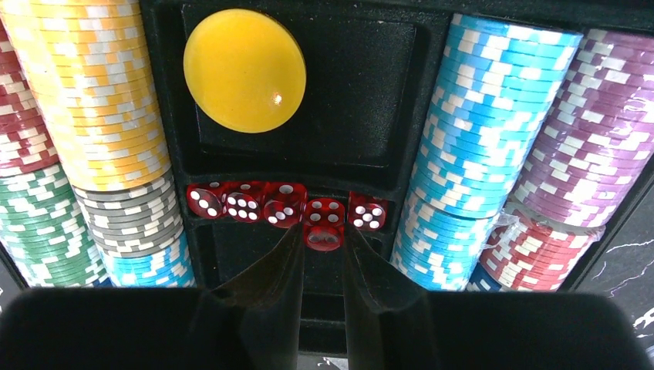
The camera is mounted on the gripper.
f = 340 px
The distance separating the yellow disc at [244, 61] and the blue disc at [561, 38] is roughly 10.6 cm.
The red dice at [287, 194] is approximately 1.8 cm in width.
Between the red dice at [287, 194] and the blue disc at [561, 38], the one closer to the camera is the blue disc.
